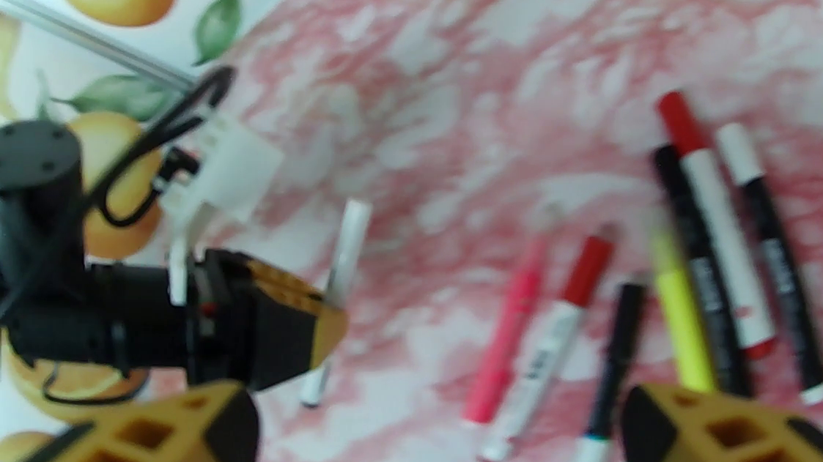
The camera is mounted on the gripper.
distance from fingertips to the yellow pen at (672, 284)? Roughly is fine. 16 cm
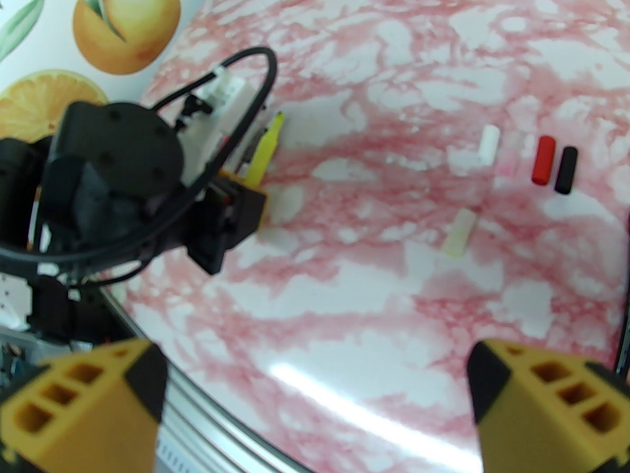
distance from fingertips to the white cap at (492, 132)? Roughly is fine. 24 cm
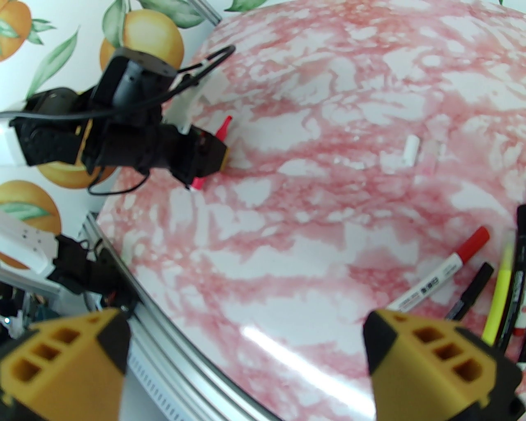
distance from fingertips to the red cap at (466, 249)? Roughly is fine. 20 cm
